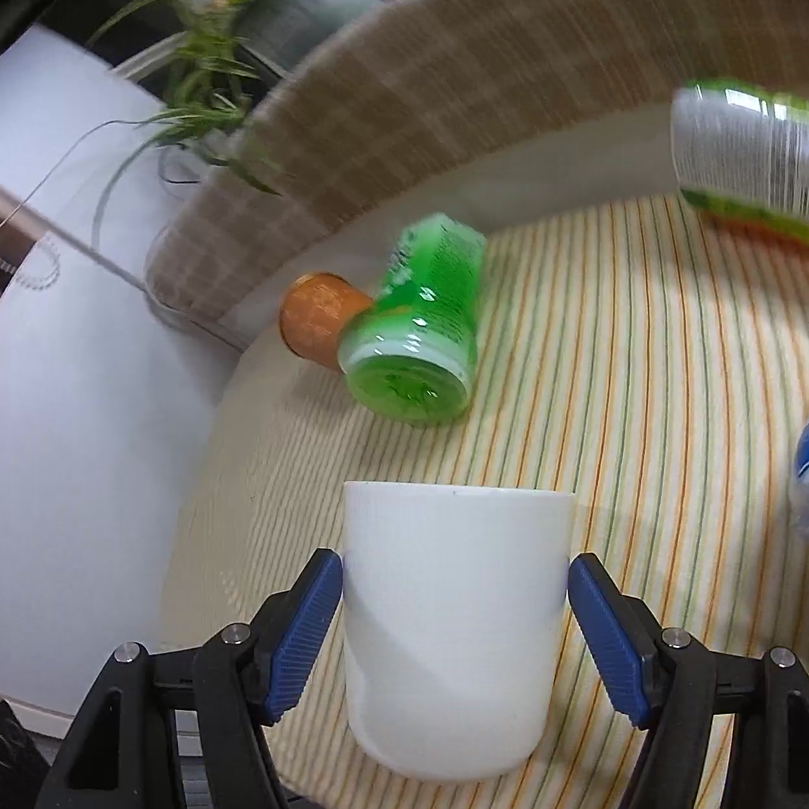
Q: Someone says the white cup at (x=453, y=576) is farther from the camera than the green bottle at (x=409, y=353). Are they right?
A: no
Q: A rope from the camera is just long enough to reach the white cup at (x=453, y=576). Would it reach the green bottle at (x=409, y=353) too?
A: no
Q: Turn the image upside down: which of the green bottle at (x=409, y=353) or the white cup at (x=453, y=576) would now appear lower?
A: the green bottle
